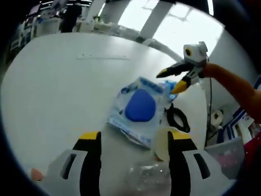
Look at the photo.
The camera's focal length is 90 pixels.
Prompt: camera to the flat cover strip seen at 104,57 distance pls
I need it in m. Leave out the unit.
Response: 0.344

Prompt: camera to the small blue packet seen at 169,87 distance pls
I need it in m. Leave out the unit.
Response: 0.311

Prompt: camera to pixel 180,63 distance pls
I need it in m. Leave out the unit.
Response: 0.256

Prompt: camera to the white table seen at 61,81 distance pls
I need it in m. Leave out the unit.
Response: 0.166

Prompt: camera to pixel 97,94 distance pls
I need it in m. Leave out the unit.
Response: 0.198

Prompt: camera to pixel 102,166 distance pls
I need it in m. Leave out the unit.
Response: 0.099

